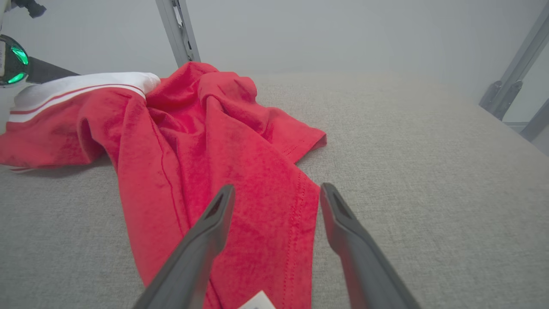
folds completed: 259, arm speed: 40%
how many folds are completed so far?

259 folds have been completed.

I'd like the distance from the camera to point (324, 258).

Its depth is about 13.1 cm.

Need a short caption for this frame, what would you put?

A crumpled red cloth item with a white band lies in front of a gripper.

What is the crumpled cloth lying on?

It is lying on a grey, fabric-like surface.

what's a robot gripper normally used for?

It is used to grasp, hold and move objects.

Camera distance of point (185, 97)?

It's about 23.2 cm away.

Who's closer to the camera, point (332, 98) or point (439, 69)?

Should be point (332, 98).

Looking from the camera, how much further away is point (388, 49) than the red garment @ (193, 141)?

Point (388, 49) is farther by 38.2 cm.

